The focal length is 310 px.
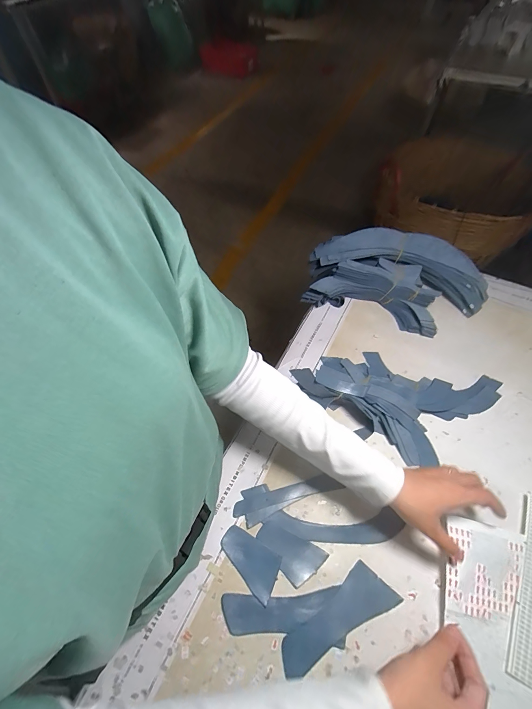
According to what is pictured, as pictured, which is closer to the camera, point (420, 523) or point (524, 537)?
point (420, 523)

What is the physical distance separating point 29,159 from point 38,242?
0.047 metres

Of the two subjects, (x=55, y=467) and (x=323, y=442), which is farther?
(x=323, y=442)

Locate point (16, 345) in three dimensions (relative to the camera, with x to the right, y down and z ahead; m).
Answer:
(-0.116, -0.004, 0.146)

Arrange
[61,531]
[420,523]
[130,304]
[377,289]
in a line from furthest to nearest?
[377,289], [420,523], [130,304], [61,531]

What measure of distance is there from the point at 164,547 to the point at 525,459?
1.669ft

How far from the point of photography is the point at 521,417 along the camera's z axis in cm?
49.3

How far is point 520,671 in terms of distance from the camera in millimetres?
333

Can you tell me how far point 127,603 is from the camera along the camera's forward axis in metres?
0.212

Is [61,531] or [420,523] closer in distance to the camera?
[61,531]

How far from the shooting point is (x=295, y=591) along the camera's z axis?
37.4cm

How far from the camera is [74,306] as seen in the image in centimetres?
16.6

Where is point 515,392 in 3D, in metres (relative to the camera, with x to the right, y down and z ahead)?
(0.409, 0.062, 0.512)

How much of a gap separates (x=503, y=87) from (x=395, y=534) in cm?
207.6

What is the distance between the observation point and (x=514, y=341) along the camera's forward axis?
1.856 feet

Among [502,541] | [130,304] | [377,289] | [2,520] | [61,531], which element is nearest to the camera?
[2,520]

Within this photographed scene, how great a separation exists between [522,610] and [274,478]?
318 millimetres

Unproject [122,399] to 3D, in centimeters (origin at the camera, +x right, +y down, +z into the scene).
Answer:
(-8.5, 2.7, 18.5)

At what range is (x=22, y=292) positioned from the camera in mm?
148

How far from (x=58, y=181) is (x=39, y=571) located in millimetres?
199

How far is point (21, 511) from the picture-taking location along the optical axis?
14.3 cm

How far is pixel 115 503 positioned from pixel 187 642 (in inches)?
11.14

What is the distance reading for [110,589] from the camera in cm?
19.0
